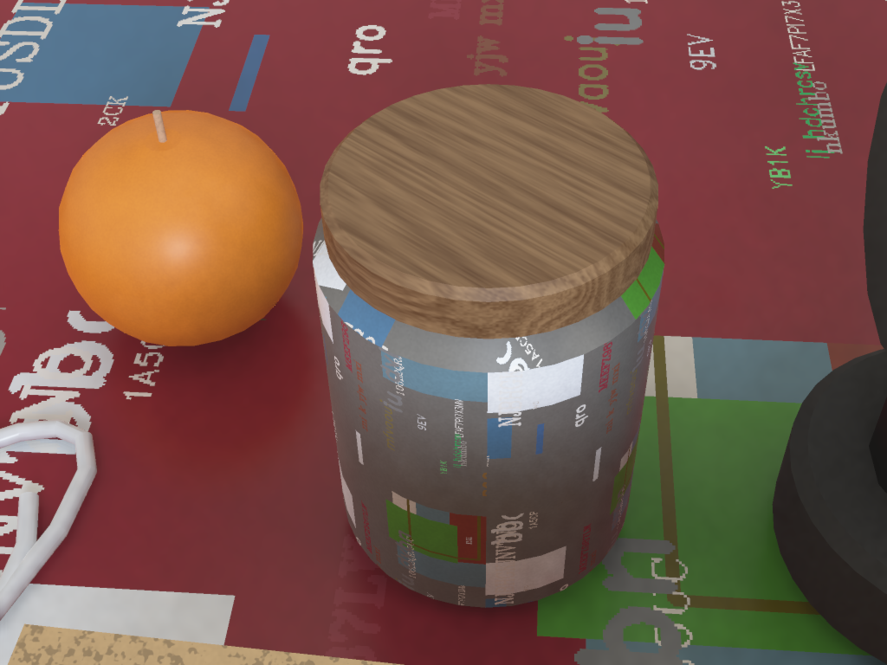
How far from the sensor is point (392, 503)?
12.15 inches

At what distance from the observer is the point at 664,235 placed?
44.2cm

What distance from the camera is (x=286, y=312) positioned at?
418 millimetres

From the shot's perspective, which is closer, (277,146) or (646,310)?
(646,310)

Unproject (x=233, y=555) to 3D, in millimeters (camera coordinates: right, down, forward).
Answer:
(-60, 64, 349)

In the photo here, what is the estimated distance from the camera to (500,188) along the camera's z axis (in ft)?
0.90

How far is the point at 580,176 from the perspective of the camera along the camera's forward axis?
0.904ft

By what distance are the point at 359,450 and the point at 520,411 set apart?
0.05 m

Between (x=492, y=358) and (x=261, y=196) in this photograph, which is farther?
(x=261, y=196)

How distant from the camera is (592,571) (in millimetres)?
343

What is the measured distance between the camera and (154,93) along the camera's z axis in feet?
1.67

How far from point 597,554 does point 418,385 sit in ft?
0.31

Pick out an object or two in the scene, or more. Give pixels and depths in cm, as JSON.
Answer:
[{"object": "jar", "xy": [488, 336], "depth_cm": 25.8}]

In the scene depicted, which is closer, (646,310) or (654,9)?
(646,310)

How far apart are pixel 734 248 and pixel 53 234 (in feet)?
0.81

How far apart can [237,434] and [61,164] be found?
0.16m

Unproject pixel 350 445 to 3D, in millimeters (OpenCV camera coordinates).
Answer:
(-24, 29, 310)

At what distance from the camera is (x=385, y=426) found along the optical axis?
0.941 feet
